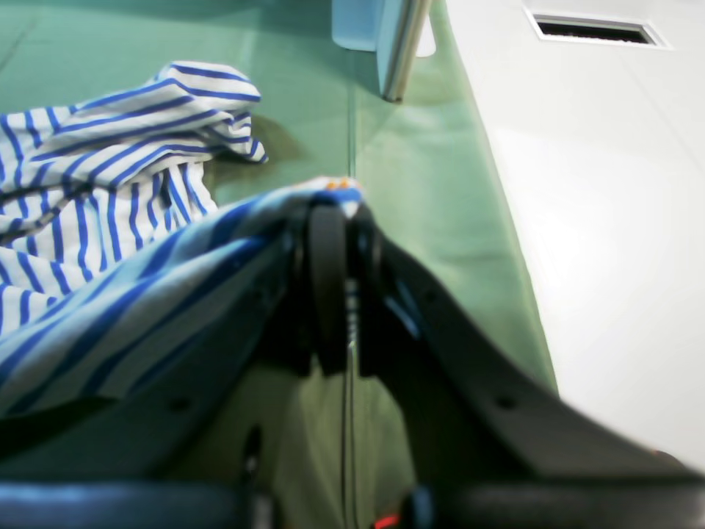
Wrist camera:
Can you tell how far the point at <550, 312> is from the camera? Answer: Close to 34.7 centimeters.
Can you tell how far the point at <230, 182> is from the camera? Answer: Close to 37.4 centimeters.
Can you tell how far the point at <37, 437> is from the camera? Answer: Close to 22.7 centimeters.
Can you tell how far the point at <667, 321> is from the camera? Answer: Close to 36.1 centimeters.
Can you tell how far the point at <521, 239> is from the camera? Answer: Close to 38.6 centimeters.
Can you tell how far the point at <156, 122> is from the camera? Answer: Close to 35.7 centimeters.
